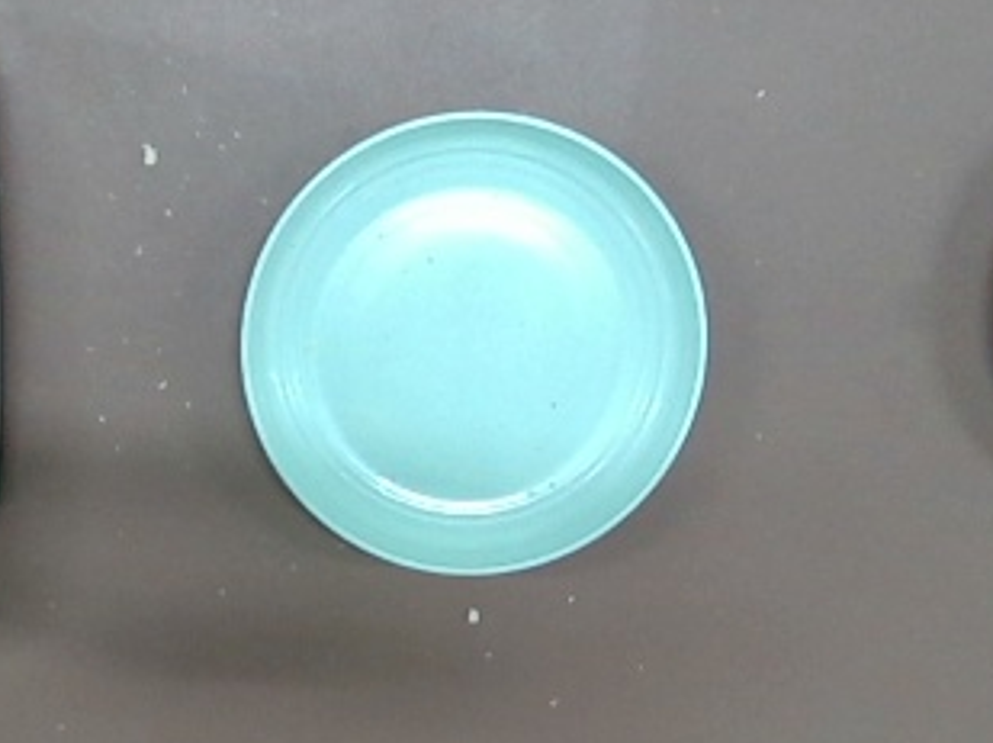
Q1. How wide must the gripper open to fit around the plate at column 470, row 336? Give it in cm. Reply in plain English.
A1. About 19.9 centimeters.

